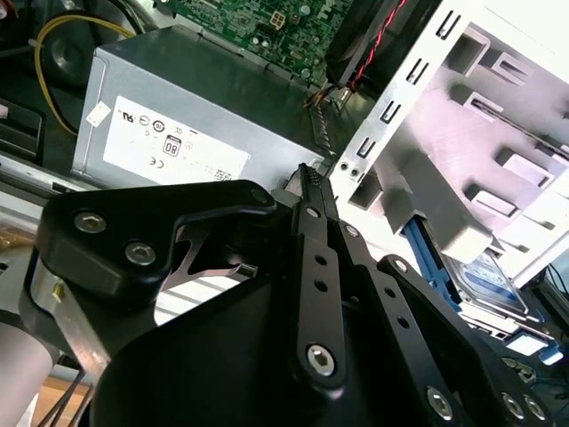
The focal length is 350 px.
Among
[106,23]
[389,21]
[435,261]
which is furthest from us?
[435,261]

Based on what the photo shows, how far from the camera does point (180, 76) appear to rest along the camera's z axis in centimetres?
20.1

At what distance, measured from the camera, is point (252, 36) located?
0.30m

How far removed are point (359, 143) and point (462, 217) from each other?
121 mm

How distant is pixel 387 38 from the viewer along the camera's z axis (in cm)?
17.0

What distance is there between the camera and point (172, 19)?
0.30 metres

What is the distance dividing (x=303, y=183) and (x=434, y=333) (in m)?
0.07

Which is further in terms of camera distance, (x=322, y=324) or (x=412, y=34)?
(x=412, y=34)

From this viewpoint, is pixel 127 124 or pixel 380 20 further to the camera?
pixel 127 124

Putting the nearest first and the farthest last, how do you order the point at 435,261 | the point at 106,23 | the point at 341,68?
1. the point at 341,68
2. the point at 106,23
3. the point at 435,261

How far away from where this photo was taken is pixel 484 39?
272 mm

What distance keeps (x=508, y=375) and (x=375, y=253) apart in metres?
0.36

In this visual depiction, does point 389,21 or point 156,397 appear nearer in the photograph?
point 156,397

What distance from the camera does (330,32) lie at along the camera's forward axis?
0.29 m

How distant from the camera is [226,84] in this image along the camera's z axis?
8.99 inches

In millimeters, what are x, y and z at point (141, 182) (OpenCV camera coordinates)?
(-87, -17, 217)

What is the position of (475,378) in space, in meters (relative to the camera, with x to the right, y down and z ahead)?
(0.047, 0.041, 0.085)

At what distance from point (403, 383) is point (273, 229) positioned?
0.199 feet

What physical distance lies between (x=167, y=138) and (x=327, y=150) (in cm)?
9.4

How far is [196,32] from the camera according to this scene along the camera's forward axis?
307 millimetres

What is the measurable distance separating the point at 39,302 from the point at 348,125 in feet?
0.72

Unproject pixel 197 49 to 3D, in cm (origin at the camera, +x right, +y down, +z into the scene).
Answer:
(-6.6, -12.3, 26.8)

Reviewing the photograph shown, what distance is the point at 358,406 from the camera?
68 mm
